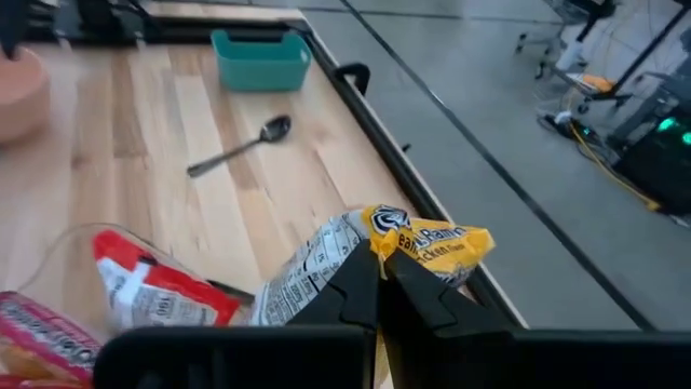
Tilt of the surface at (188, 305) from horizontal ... 33°
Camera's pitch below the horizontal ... 46°
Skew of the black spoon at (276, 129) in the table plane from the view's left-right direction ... 45°
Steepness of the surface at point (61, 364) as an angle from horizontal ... 23°
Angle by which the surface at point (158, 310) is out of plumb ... 52°
